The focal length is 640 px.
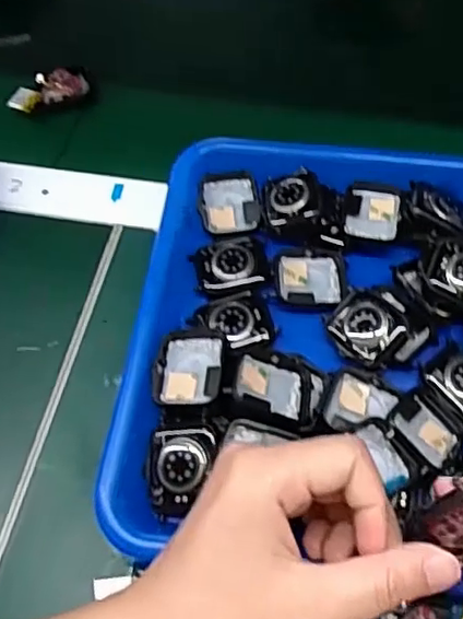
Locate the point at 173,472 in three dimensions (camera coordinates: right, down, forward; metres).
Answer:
(-0.027, 0.077, 0.320)

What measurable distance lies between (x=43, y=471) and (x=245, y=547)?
171 millimetres

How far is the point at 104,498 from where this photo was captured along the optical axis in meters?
0.309

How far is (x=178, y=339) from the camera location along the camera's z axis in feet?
1.143

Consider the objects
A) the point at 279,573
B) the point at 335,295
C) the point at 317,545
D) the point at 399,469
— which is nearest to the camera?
the point at 279,573

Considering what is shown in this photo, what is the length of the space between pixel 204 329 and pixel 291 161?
12.4 centimetres

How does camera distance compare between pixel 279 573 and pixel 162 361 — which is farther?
pixel 162 361

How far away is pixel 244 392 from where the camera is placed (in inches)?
12.86

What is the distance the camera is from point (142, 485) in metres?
0.326

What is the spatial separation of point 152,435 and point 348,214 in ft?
0.568

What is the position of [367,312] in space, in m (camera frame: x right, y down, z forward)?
(0.074, 0.001, 0.347)

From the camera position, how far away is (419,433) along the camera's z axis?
12.75 inches

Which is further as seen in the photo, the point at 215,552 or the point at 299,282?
the point at 299,282

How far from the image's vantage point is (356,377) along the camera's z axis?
1.117 feet

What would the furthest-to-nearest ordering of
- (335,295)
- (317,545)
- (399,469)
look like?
(335,295) > (399,469) > (317,545)

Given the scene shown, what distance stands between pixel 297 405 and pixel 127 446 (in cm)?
8.7

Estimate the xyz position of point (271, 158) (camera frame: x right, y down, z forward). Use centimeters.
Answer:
(2.5, -9.6, 39.7)

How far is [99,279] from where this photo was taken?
408 mm

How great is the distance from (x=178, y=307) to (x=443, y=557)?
192 mm

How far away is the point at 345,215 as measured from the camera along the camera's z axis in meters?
0.387

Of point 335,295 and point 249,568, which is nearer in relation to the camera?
point 249,568

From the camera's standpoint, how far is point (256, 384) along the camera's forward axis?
33.5 cm
